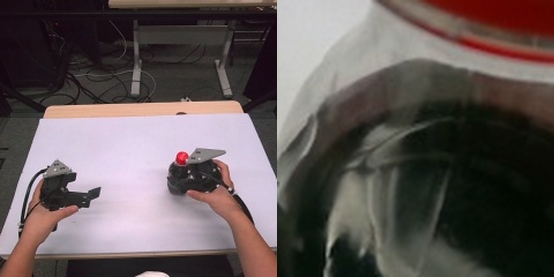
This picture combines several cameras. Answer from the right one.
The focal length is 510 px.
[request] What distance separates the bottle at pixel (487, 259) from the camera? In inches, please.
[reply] 2.7 in.
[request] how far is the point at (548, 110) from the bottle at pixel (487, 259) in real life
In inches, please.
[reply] 0.9 in.
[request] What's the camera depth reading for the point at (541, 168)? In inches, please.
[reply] 2.7 in.
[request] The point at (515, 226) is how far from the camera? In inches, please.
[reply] 2.7 in.
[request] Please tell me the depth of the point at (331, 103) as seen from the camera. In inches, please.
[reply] 3.1 in.
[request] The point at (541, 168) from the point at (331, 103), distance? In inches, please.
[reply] 1.3 in.
